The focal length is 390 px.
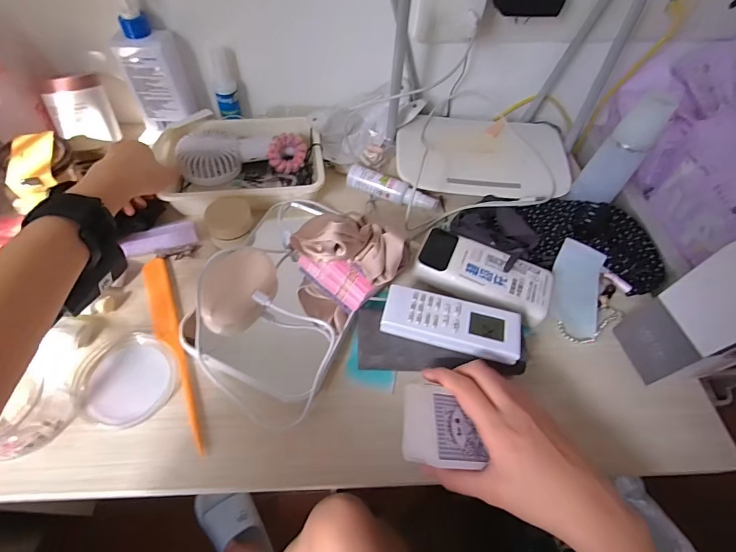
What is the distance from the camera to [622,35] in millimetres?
465

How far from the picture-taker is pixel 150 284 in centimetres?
40.7

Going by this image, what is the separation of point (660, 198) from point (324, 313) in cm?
45.8

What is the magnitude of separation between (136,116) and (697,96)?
762mm

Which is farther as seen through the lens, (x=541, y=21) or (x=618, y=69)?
(x=618, y=69)

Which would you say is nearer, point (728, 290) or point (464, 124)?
point (728, 290)

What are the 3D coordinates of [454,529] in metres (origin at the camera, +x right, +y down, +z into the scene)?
(0.162, 0.482, 0.777)

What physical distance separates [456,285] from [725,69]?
495 mm

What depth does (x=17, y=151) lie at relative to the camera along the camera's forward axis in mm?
402

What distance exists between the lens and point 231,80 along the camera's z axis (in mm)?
497

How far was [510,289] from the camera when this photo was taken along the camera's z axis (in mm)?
415

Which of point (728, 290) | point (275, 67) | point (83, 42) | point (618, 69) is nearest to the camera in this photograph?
point (728, 290)

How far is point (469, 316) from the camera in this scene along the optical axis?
0.365 meters

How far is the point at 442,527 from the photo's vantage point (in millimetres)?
786

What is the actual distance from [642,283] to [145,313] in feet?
1.806

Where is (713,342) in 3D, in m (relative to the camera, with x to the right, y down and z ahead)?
(0.281, 0.053, 0.340)

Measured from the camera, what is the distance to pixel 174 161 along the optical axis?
472 mm

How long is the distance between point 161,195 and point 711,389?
1.192 metres

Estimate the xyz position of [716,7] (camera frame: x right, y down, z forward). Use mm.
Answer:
(431, -335, 502)

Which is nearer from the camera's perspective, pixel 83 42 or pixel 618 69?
pixel 83 42

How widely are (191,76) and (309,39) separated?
0.213 metres

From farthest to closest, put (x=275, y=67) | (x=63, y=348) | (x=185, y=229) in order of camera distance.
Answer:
(x=275, y=67) → (x=185, y=229) → (x=63, y=348)

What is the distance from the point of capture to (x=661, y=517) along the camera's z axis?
2.306 feet
